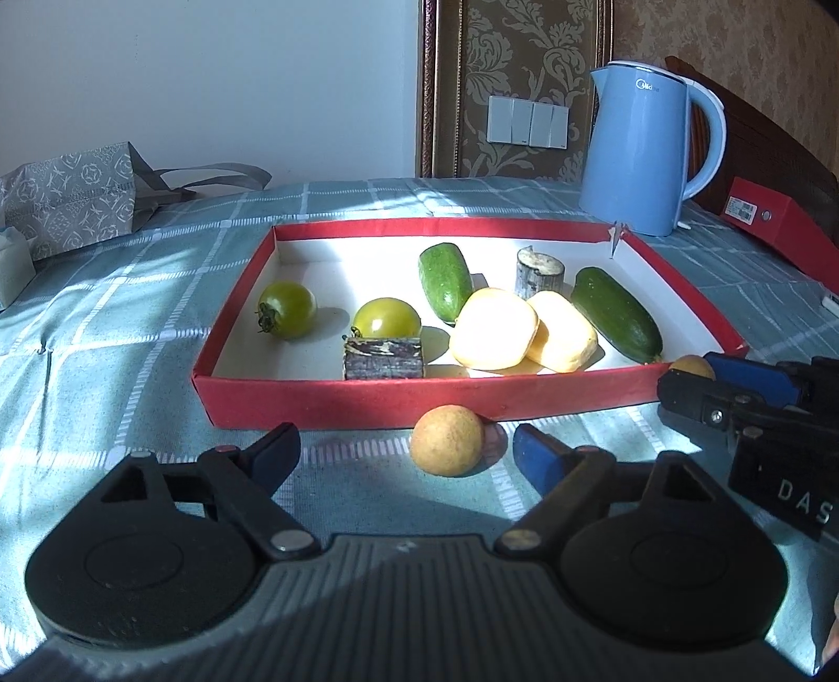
Query: In the real world, how wide is the round tan fruit? Tell me briefly.
Result: Approximately 0.03 metres.
Query: the depth at the red tray? Tell me briefly.
Result: 0.16 metres or so.
Query: Which of these is closer to the viewer: the blue electric kettle or the round tan fruit? Tell me briefly.
Result: The round tan fruit, by the look of it.
